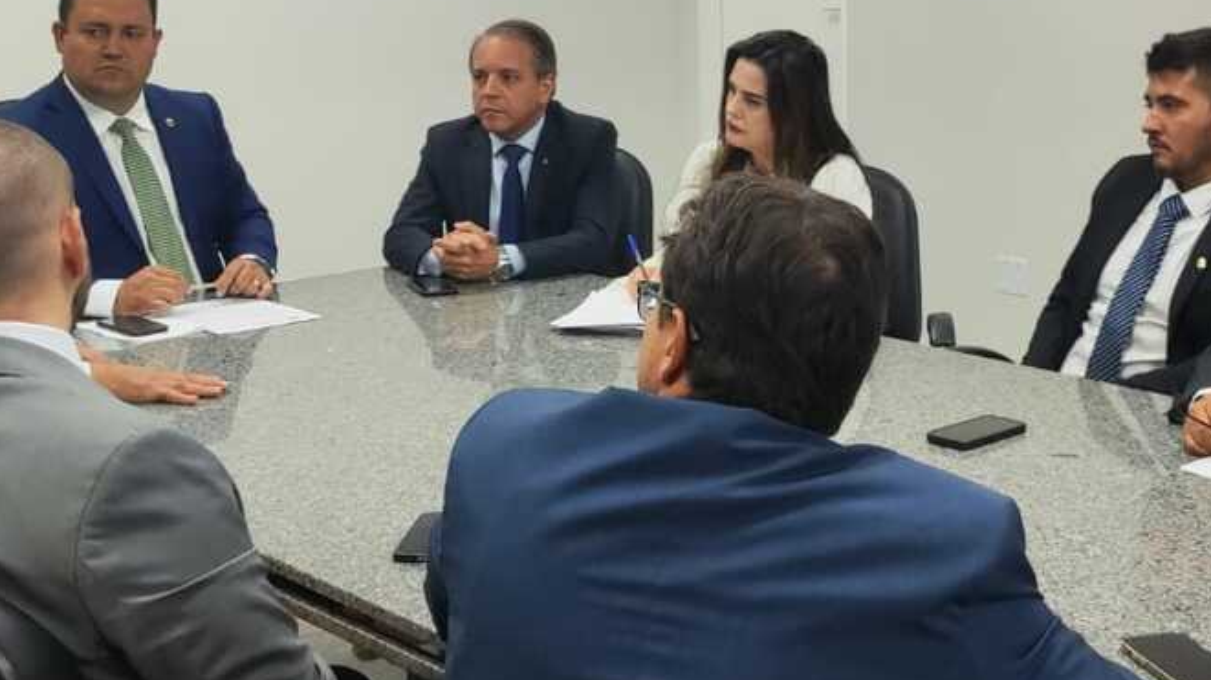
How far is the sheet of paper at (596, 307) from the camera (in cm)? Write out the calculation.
Edge pixels: (550, 328), (641, 318)
True span across the line of sight ~ 18.0 cm
Span in the image = sqrt((641 - 550)**2 + (328 - 318)**2) = 92 px
Focal length ~ 1730 px
Depth = focal length * true span / span in the image = 1730 * 18.0 / 92 = 338.5 cm
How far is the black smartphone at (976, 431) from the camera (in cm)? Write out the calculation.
Edge pixels: (931, 446), (1020, 420)
True span across the line of sight ~ 13.7 cm
Span in the image = sqrt((1020 - 931)**2 + (446 - 420)**2) = 93 px
Depth = focal length * true span / span in the image = 1730 * 13.7 / 93 = 254.8 cm
